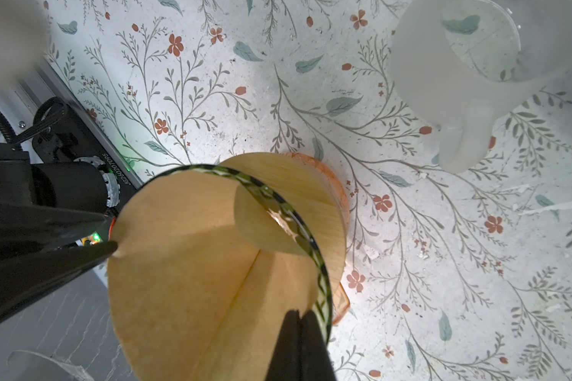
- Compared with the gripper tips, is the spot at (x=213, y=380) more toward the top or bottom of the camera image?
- Bottom.
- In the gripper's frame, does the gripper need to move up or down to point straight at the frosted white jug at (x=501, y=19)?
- Up.
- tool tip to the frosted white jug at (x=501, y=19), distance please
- Around 24.2 centimetres.
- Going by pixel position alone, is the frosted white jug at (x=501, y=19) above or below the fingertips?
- Above.
